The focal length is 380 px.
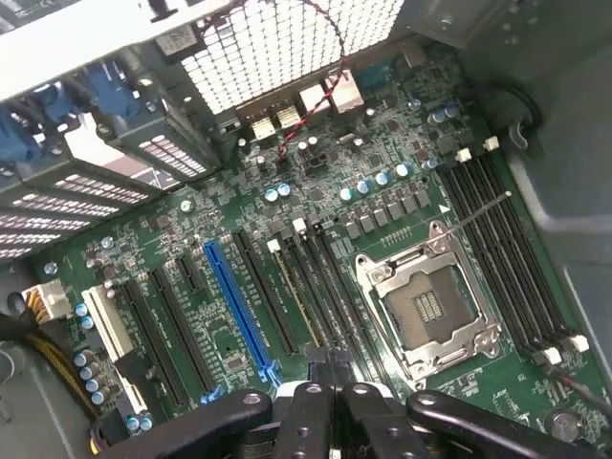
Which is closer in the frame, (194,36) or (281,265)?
(194,36)

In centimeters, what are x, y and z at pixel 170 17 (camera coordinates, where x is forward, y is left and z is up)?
(10.7, 3.8, 6.2)

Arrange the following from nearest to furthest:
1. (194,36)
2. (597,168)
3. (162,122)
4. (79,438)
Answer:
(194,36) → (162,122) → (597,168) → (79,438)

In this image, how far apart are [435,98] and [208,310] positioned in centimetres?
21.3

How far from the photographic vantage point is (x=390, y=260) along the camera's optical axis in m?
0.252

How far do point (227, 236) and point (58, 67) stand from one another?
0.522 ft

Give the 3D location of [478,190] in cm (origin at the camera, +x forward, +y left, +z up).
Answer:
(25.6, -11.9, 3.0)

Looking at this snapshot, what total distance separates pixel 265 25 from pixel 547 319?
0.834 feet

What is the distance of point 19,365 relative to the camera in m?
0.209

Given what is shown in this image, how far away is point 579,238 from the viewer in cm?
23.0

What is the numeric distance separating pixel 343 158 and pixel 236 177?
0.074m

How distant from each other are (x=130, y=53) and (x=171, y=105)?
0.027 m

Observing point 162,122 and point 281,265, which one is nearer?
point 162,122

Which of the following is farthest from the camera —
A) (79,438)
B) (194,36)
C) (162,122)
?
(79,438)

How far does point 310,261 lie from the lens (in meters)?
0.254

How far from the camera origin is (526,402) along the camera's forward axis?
0.258 m

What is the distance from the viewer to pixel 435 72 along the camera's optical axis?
0.855 feet

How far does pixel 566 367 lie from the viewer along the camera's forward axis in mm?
259

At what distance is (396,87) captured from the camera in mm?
259

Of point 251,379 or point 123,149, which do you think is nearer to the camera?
point 123,149

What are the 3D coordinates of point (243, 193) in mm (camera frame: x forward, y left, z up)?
(256, 42, 27)

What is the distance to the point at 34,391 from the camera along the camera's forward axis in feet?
0.720

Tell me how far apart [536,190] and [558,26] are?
0.107 meters
